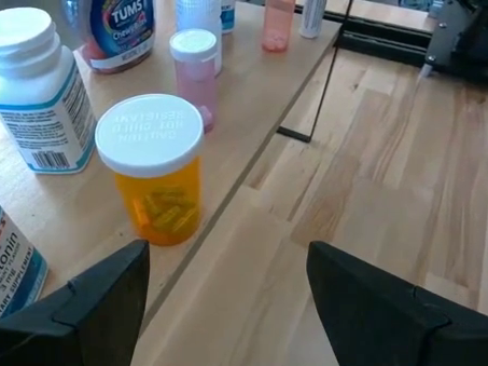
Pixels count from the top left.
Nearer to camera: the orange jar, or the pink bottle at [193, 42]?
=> the orange jar
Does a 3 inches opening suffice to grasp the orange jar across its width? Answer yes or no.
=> yes
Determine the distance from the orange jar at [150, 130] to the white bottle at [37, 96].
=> 2.9 inches
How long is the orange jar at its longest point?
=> 2.9 inches
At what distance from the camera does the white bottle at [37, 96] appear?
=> 6.9 inches
